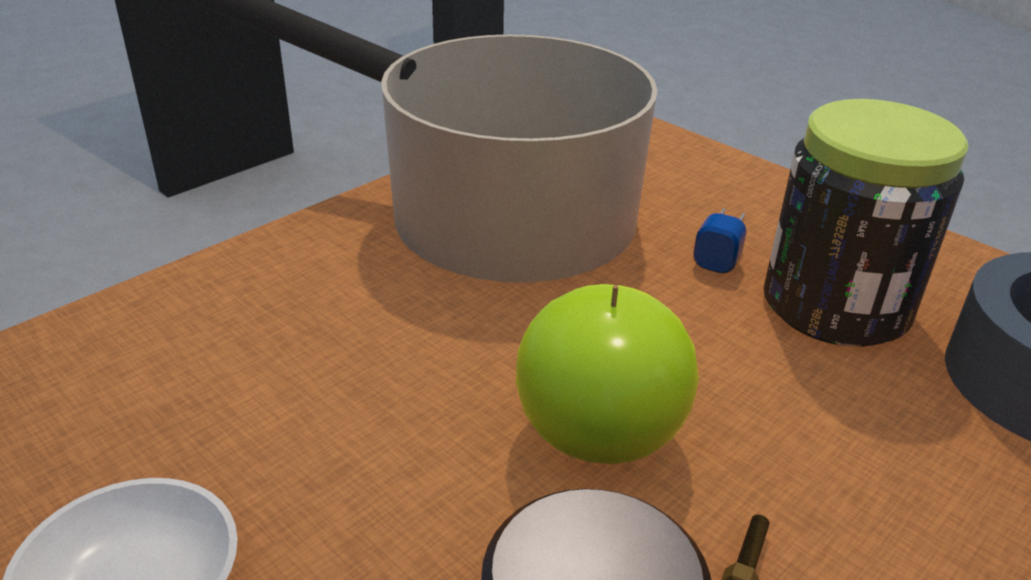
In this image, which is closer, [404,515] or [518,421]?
[404,515]

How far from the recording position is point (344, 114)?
2.941 meters

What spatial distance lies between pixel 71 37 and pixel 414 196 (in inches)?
138.19

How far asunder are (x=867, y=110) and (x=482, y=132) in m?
0.278

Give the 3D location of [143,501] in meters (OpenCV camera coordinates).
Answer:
(-0.156, 0.089, 0.370)

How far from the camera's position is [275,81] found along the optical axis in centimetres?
254.3

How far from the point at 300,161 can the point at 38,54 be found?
141.2 cm

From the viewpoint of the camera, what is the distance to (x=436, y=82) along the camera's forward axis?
0.609 meters

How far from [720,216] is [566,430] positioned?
8.73 inches

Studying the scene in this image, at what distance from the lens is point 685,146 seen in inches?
27.34

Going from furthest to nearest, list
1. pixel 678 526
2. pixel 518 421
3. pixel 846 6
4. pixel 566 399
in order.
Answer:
pixel 846 6 → pixel 518 421 → pixel 566 399 → pixel 678 526

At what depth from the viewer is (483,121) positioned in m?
0.645

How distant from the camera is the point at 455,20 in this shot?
2.440 m

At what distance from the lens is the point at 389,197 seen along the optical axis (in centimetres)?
61.6

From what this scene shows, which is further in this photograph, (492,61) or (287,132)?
(287,132)

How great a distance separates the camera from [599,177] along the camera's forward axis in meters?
0.507

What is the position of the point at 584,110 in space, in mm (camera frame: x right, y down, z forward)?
(49, -128, 628)
